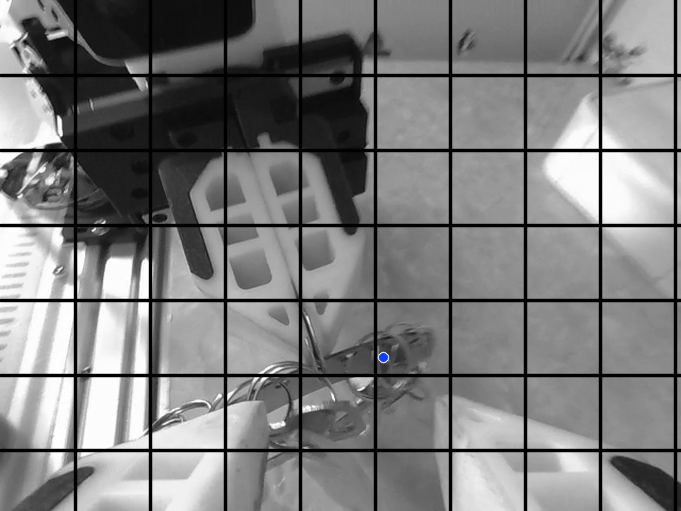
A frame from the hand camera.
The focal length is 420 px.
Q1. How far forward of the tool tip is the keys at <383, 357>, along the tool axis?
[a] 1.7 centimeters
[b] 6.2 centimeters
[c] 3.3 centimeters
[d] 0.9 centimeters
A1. [c]

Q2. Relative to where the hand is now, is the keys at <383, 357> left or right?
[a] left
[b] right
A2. [b]

